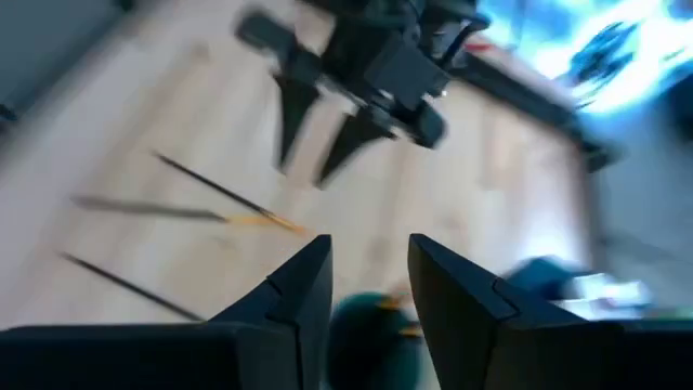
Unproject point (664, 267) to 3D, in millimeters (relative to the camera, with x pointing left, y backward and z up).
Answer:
(-1746, -1907, -408)

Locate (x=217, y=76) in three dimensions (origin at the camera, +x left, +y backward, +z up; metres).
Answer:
(0.160, -0.441, 0.146)

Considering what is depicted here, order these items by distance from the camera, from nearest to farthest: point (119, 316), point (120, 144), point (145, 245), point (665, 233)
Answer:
point (119, 316) → point (145, 245) → point (120, 144) → point (665, 233)

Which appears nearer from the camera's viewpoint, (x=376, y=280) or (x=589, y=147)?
(x=376, y=280)

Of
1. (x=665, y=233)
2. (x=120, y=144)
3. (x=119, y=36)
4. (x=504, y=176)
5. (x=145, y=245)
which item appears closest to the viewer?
(x=145, y=245)

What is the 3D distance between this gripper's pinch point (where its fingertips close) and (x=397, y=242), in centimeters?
32.6

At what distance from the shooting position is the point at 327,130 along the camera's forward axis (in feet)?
1.527

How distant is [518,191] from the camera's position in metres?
0.545

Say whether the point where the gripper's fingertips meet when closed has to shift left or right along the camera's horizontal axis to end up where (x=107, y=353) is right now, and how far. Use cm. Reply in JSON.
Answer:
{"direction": "left", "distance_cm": 3.4}

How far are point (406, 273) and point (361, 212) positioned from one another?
0.292 feet

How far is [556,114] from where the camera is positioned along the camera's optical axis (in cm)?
64.6

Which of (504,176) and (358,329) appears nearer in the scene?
(358,329)

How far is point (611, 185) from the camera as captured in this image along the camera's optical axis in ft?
6.843

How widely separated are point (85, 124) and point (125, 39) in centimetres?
12.9

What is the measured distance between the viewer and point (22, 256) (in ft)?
0.958

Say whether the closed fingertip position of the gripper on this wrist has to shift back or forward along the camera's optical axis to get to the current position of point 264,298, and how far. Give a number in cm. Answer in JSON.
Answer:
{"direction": "back", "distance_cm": 4.2}

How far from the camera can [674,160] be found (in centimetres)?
248.2

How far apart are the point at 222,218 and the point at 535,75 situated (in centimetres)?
66.2

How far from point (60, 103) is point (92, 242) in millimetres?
157

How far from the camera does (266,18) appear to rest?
223 millimetres

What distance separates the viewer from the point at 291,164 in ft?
1.388

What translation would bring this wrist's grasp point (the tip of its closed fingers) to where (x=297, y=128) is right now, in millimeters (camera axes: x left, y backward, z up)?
(47, -160, 67)

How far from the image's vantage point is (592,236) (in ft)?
1.828

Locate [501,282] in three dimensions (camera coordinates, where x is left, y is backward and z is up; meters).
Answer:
(-0.032, -0.072, -0.018)

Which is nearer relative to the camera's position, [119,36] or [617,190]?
[119,36]

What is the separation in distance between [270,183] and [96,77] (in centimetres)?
22.2
